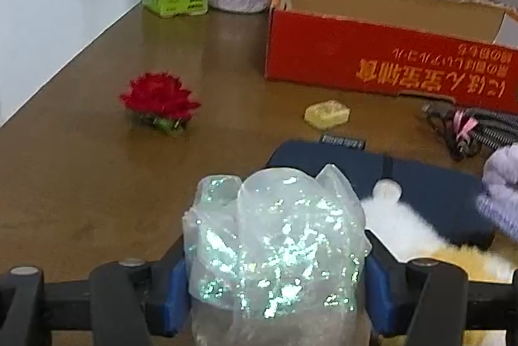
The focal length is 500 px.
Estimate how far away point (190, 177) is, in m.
0.31
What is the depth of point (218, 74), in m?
0.47
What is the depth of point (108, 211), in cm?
27.2
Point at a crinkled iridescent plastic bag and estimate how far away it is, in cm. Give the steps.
Pixel: (273, 254)
Opposite edges: (188, 272), (364, 267)
Span in pixels = √((364 − 188)² + (272 − 267)²) = 176 px
Real span ≈ 4.4 cm
Distance = focal length × real span / span in pixels = 500 × 4.4 / 176 = 12.5 cm
